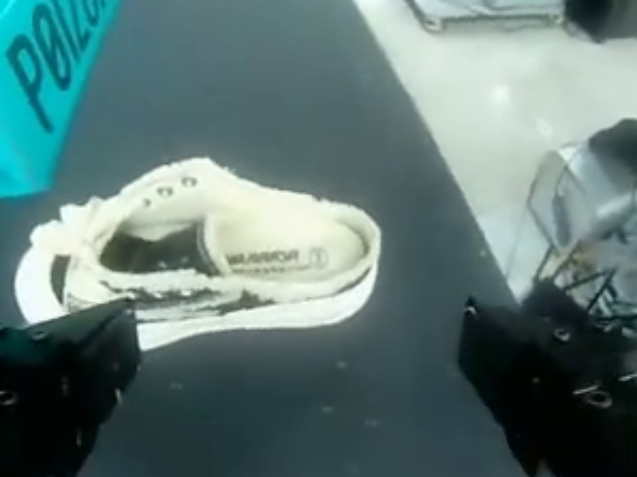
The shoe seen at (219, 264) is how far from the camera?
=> 255 millimetres
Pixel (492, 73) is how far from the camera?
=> 1597 millimetres
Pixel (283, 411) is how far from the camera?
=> 286 millimetres
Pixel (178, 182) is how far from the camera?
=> 257 millimetres
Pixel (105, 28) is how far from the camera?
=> 542 millimetres
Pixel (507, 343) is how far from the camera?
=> 91 millimetres
